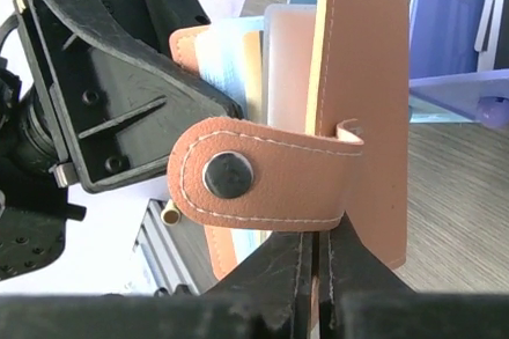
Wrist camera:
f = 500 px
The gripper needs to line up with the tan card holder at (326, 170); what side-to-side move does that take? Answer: Right by 0.3 centimeters.
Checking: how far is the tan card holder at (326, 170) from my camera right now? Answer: 9.8 centimeters.
